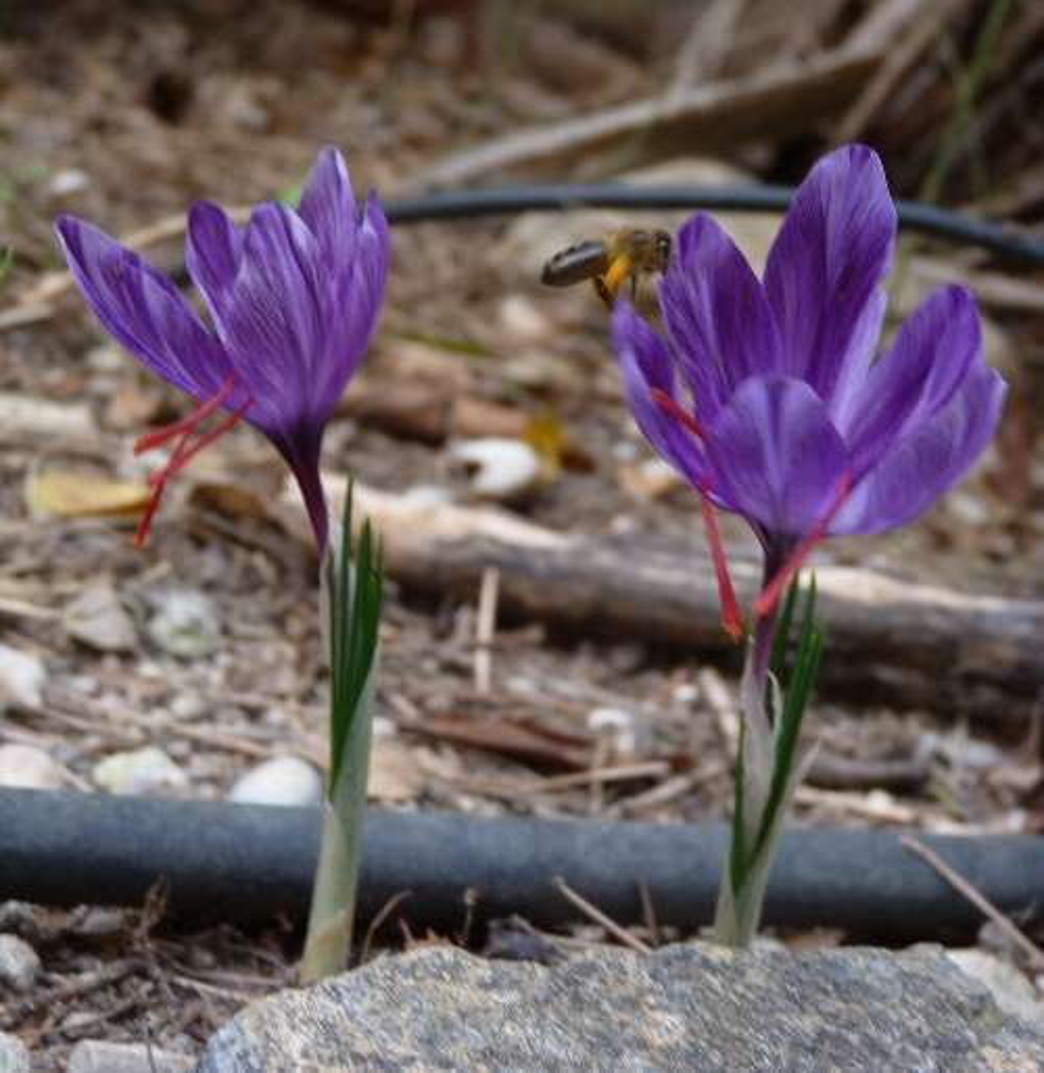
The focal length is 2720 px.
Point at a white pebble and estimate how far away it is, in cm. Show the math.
Pixel: (278, 783)
Endpoints: (230, 790), (322, 781)
Apparent span = sqrt((322 - 230)**2 + (790 - 781)**2) = 92 px
Actual span ~ 1.4 cm
Depth = focal length * actual span / apparent span = 2720 * 1.4 / 92 = 41.4 cm
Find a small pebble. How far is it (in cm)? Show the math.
Pixel: (138, 771)
Endpoints: (92, 773), (184, 773)
Apparent span = 184 - 92 = 92 px
Actual span ~ 1.4 cm
Depth = focal length * actual span / apparent span = 2720 * 1.4 / 92 = 41.4 cm
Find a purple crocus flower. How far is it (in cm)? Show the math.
Pixel: (809, 376)
Endpoints: (796, 193), (859, 531)
Apparent span = sqrt((859 - 796)**2 + (531 - 193)**2) = 344 px
Actual span ~ 3.9 cm
Depth = focal length * actual span / apparent span = 2720 * 3.9 / 344 = 30.8 cm
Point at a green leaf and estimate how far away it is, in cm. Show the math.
Pixel: (351, 631)
Endpoints: (333, 785), (349, 485)
Apparent span = sqrt((349 - 333)**2 + (785 - 485)**2) = 300 px
Actual span ~ 3.7 cm
Depth = focal length * actual span / apparent span = 2720 * 3.7 / 300 = 33.5 cm
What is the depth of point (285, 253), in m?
0.311
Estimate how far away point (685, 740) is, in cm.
47.4
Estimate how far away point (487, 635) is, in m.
0.488
